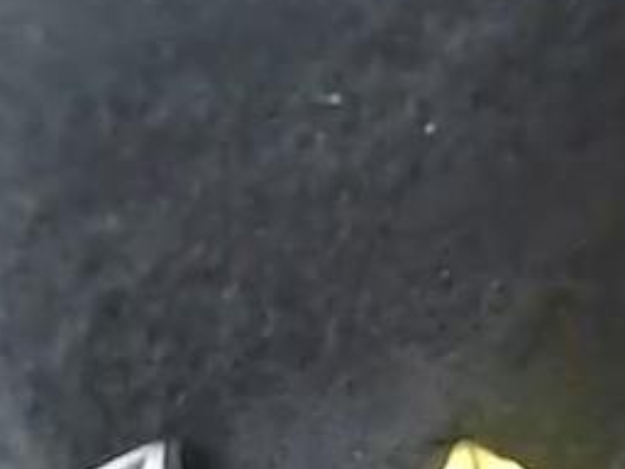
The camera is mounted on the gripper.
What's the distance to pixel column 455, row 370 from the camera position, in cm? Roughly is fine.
Pixel column 455, row 370 sits about 12 cm away.
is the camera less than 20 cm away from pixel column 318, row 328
yes
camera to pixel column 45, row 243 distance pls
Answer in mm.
The camera is 113 mm from pixel column 45, row 243.
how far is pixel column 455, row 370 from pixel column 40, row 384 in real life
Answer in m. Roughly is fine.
It's about 0.05 m.
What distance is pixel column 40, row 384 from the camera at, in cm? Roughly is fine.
Depth: 12 cm.
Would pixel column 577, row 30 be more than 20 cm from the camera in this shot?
no
